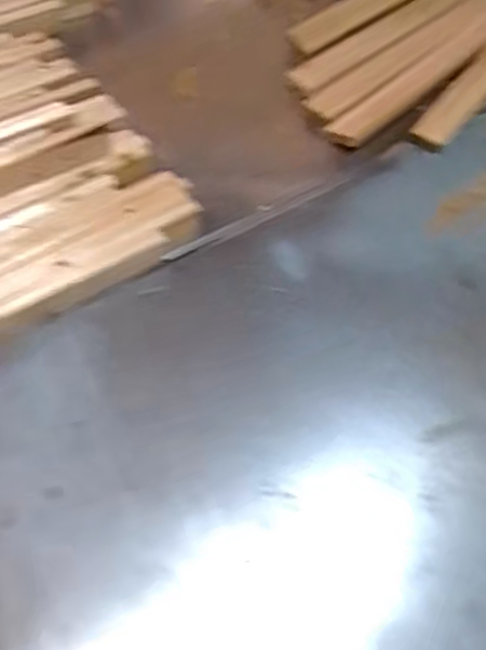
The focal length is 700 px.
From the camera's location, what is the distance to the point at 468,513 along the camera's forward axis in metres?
0.603

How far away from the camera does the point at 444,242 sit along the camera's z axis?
709mm

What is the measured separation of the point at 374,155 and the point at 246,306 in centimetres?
24.6

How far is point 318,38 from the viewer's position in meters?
0.829

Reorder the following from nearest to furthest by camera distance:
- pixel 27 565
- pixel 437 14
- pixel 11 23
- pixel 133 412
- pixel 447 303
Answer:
1. pixel 27 565
2. pixel 133 412
3. pixel 447 303
4. pixel 11 23
5. pixel 437 14

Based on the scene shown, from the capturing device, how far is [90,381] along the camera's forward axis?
61.2cm

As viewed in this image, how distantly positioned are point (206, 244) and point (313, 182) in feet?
0.464

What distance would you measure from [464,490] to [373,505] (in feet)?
0.268

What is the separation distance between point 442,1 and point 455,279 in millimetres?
426

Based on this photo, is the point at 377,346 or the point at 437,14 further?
the point at 437,14

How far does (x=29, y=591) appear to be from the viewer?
54.4 centimetres

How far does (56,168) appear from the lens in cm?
65.8

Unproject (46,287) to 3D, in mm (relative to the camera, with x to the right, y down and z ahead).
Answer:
(-171, -33, 614)

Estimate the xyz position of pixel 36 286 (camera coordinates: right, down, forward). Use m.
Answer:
(-0.180, -0.034, 0.612)

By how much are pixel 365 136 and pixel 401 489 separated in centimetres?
38.8

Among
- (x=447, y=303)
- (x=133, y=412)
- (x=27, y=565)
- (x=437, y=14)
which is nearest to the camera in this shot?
(x=27, y=565)

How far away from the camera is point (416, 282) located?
687mm

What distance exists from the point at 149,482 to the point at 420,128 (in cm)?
48.7

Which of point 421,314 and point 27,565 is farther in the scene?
point 421,314

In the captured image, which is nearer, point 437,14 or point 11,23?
point 11,23

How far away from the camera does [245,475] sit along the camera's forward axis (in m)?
0.605

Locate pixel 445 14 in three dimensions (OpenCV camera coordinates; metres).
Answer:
(0.257, -0.393, 0.886)

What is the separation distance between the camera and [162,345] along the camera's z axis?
64.9cm
